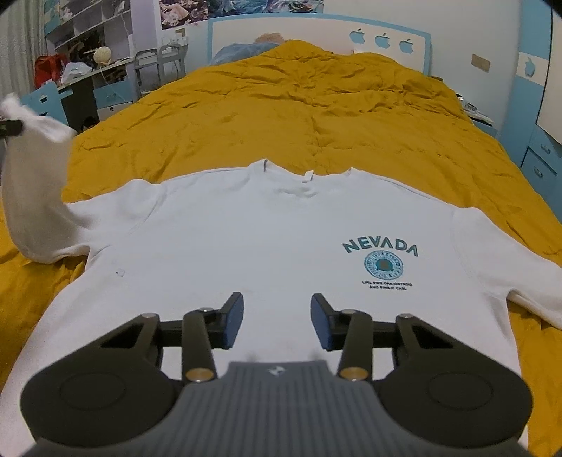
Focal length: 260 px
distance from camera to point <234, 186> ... 41.3 centimeters
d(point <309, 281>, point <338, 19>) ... 189.5 centimeters
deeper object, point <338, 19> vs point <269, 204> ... Point <338, 19>
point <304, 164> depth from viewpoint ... 48.1 centimeters
